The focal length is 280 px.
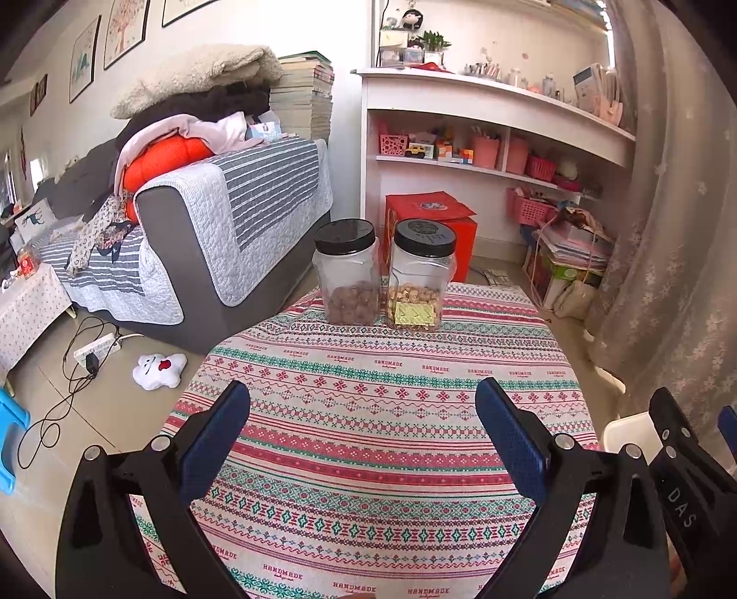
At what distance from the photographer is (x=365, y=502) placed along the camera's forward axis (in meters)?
0.250

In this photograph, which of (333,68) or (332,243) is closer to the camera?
(332,243)

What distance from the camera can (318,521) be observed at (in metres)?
0.229

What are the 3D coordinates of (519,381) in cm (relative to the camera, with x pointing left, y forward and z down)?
(-24.0, 37.7, 11.7)

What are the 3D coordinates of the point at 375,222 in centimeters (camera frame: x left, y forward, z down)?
(-4.7, 103.3, -30.9)

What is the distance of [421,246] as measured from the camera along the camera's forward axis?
1.224 ft

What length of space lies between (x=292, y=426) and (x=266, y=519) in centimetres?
12.6

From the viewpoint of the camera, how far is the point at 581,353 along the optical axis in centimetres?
74.3

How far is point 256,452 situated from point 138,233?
2.043 feet

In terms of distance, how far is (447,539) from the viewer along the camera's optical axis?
209mm

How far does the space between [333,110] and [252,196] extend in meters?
0.683

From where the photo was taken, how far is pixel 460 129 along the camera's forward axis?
91.2 cm

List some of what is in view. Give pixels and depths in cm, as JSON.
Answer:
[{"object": "patterned tablecloth", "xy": [368, 368], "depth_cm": 40.5}]

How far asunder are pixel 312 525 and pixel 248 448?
12.4 centimetres

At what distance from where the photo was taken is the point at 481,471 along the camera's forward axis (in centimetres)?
27.2

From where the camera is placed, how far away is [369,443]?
0.310 meters

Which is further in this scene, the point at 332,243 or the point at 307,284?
the point at 307,284

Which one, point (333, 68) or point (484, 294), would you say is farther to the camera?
point (333, 68)
